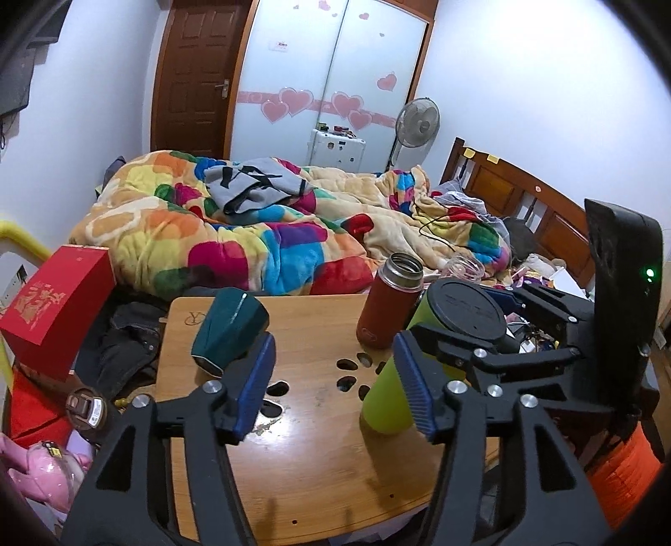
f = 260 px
<question>Please report the distance between the lens and the point at (x=336, y=376).
a: 300 millimeters
b: 210 millimeters
c: 147 millimeters</question>
<answer>a</answer>
<question>Tell me which of the point at (x=406, y=314) and the point at (x=458, y=351) is more distant from the lens.
a: the point at (x=458, y=351)
b: the point at (x=406, y=314)</question>
<answer>b</answer>
<question>What's the depth of the point at (x=513, y=268) in this frame?
a: 530 millimeters
b: 957 millimeters</question>
<answer>b</answer>
<question>How far from the camera would you say the point at (x=346, y=59) is?
a: 2729 millimeters
b: 1620 millimeters</question>
<answer>b</answer>
<question>How far away does the point at (x=544, y=274) sit from the point where this was shot?
a: 887 millimeters
b: 408 millimeters</question>
<answer>a</answer>
<question>From where this photo was taken, how far away is the point at (x=431, y=147)?
a: 628 millimeters
b: 364 millimeters
c: 1865 millimeters
d: 1082 millimeters</question>
<answer>c</answer>
<question>If you stretched a string from the point at (x=513, y=268) straight to the point at (x=544, y=274), how long would it be?
a: 60 millimeters
b: 170 millimeters
c: 36 millimeters
d: 101 millimeters</question>
<answer>b</answer>
